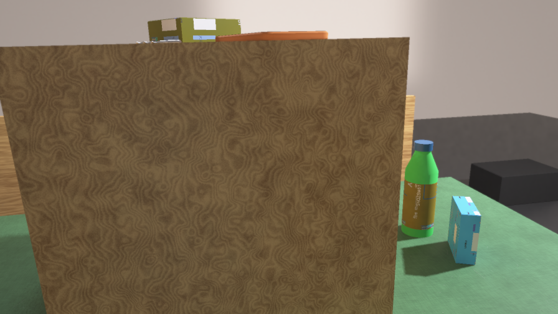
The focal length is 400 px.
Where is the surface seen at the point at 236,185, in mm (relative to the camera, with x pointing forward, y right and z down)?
(317, -34, 23)

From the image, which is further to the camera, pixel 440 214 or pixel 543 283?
pixel 440 214

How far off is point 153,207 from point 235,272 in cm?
9.0

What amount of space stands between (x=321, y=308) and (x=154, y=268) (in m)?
0.157

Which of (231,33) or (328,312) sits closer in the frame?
(328,312)

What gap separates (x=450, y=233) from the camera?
0.651m

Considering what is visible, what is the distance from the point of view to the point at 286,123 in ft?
1.031

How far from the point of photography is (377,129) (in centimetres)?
33.7

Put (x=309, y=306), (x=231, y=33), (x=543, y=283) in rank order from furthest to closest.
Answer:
(x=543, y=283), (x=231, y=33), (x=309, y=306)

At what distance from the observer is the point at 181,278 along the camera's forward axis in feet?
1.067

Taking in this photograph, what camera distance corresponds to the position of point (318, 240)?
35.0 centimetres

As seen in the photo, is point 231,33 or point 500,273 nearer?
point 231,33

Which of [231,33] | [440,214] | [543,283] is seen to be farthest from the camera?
[440,214]

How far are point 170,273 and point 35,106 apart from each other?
0.520 ft

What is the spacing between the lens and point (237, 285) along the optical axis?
1.118ft

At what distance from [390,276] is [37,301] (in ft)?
1.546

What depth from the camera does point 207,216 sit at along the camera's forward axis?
317mm

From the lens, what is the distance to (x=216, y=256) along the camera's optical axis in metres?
0.328

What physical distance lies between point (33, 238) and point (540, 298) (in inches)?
22.97

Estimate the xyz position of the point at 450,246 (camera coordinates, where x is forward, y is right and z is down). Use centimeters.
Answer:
(64.7, 28.0, 14.6)

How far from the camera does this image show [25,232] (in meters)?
0.745

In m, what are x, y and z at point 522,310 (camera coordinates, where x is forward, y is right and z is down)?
(0.496, 0.305, 0.192)

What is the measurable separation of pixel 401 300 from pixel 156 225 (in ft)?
1.182
